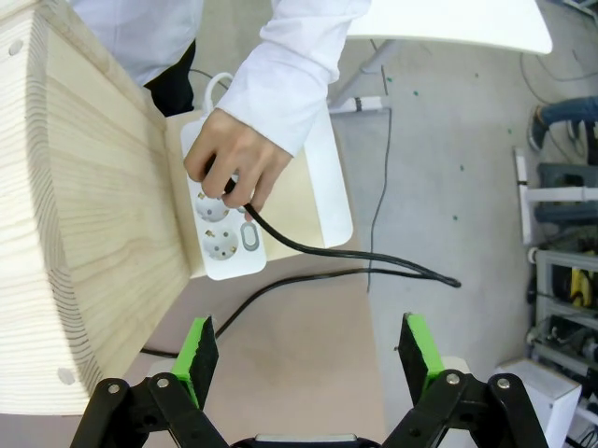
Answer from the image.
### So is the white power strip at pixel x=225, y=245 further from the camera than 10cm, would you say?
Yes

### Judging from the image, how far is the spot at x=505, y=112 from the white power strip at pixel x=225, y=245? Answer in centimeters.
180.3cm

### Estimate depth: the spot at x=576, y=343. Answer in centimeters.
136.3cm

### Is the separation between the spot at x=381, y=32 and the camera under 20cm?
No

### Can you see whether the spot at x=154, y=236 or the spot at x=509, y=404 is farther from the camera?
The spot at x=154, y=236

